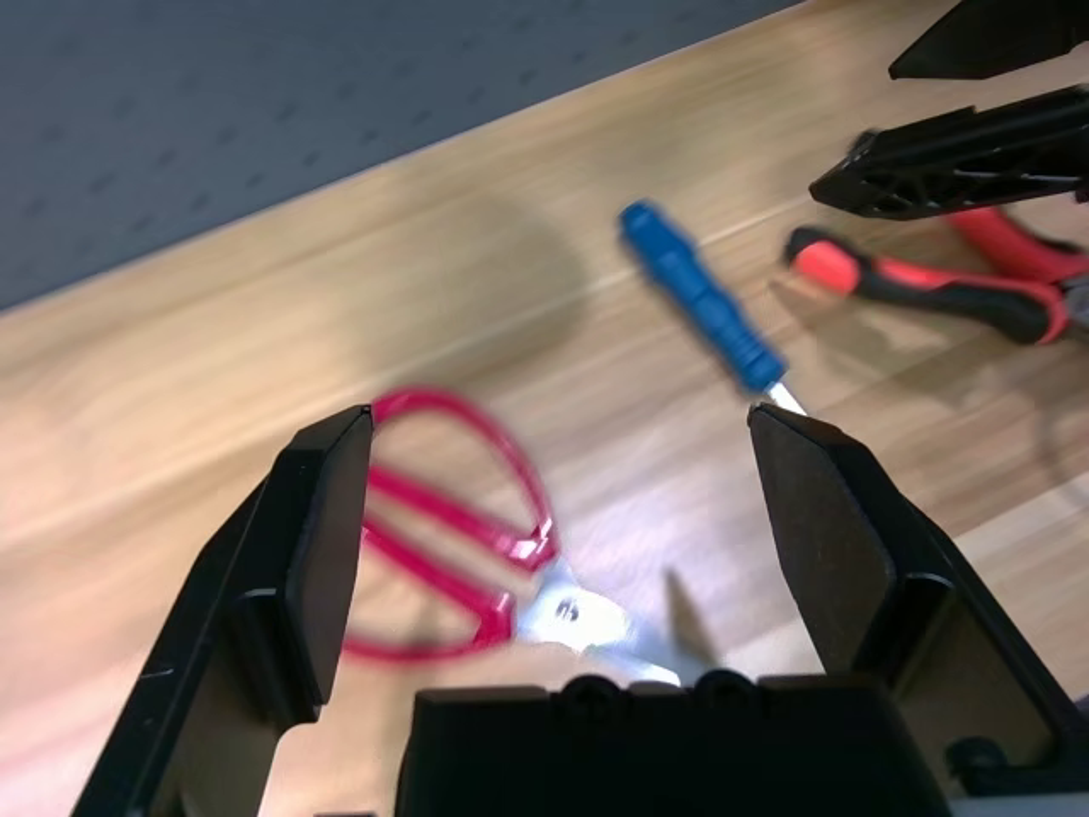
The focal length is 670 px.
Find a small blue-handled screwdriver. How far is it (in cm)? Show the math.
Position in the image: (664, 247)
Edges: (696, 327), (732, 296)
Apparent size = √((732 − 696)² + (327 − 296)²) = 48 px
Real size ≈ 1.7 cm
Distance from the camera = focal length × real size ÷ apparent size = 670 × 1.7 ÷ 48 = 23.7 cm
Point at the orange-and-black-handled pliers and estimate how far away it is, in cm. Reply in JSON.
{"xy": [1033, 302], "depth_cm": 23.1}
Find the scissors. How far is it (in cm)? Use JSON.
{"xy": [565, 613], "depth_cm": 21.5}
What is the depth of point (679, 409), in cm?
24.2
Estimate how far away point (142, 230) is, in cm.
26.7
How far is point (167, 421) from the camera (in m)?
0.253
